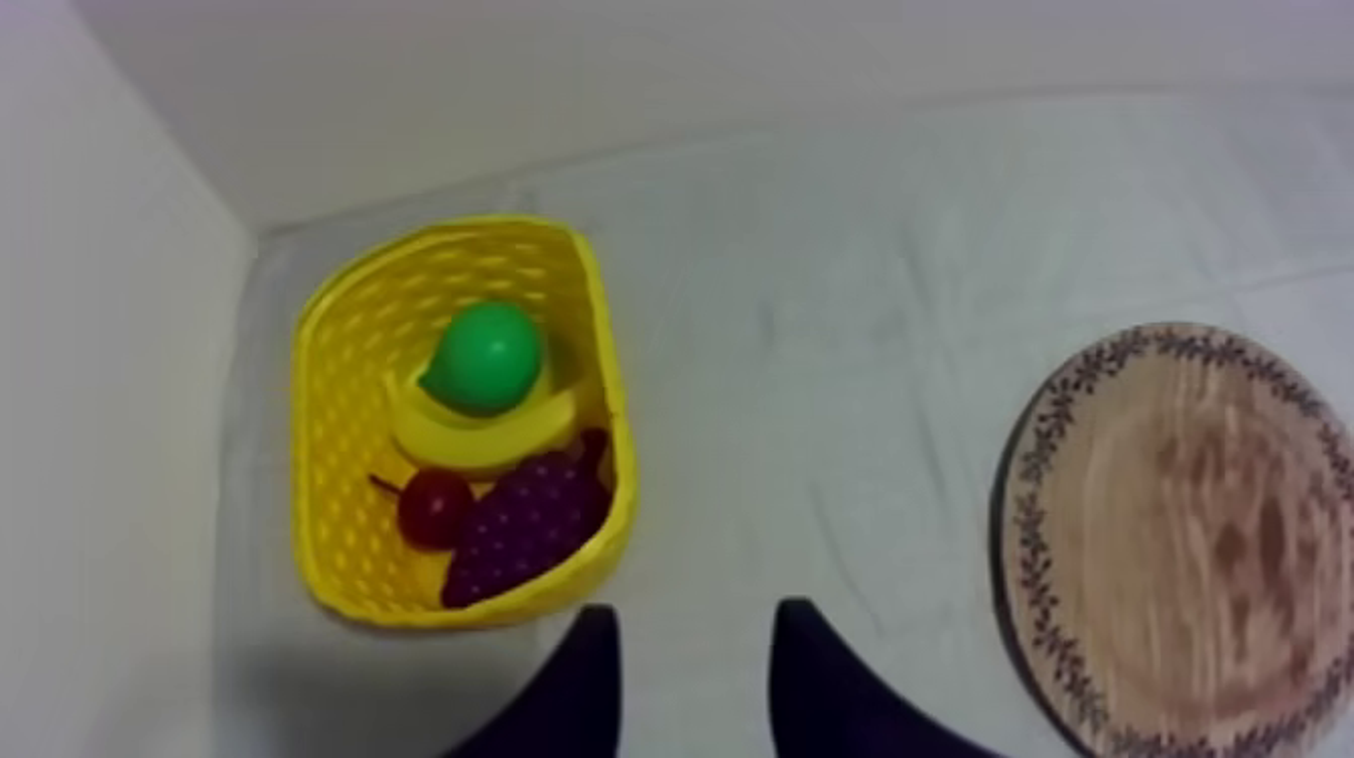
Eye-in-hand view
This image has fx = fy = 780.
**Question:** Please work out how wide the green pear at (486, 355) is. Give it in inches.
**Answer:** I'd say 2.6 inches.

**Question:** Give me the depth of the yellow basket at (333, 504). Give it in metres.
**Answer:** About 0.410 metres.

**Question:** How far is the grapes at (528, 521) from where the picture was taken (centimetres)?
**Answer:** Somewhere near 42.9 centimetres.

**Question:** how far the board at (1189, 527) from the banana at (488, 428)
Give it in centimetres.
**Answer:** Estimated: 45.5 centimetres.

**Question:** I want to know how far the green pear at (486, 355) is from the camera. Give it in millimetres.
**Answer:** 461 millimetres or so.

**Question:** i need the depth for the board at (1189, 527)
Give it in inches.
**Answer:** I'd say 16.6 inches.

